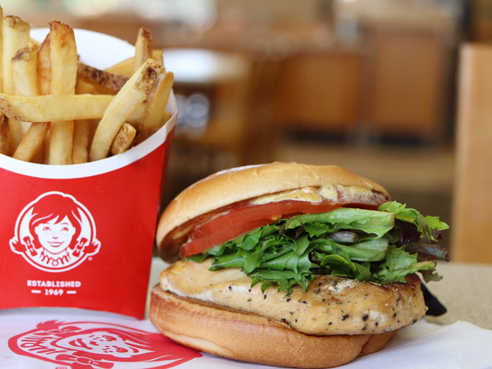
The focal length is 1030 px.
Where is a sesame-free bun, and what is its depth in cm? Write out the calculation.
Position in the image: (245, 190)
Edges: (159, 219), (380, 185)
Size in the image = √((380 - 159)² + (219 - 185)²) = 224 px
Actual size ≈ 9.8 cm
Depth = focal length · actual size / size in the image = 1030 · 9.8 / 224 = 45.1 cm
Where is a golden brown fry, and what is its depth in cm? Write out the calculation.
Position in the image: (62, 88)
Edges: (61, 164), (62, 23)
Size in the image = √((62 - 61)² + (164 - 23)²) = 141 px
Actual size ≈ 6.3 cm
Depth = focal length · actual size / size in the image = 1030 · 6.3 / 141 = 46.0 cm
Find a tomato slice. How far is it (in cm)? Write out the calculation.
Position in the image: (251, 221)
Edges: (182, 245), (376, 206)
Size in the image = √((376 - 182)² + (245 - 206)²) = 198 px
Actual size ≈ 8.7 cm
Depth = focal length · actual size / size in the image = 1030 · 8.7 / 198 = 45.3 cm
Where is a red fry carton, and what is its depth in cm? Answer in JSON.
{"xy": [54, 216], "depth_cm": 46.6}
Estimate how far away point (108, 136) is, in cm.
45.8
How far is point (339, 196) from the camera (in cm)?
43.9
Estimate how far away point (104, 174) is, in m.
0.466
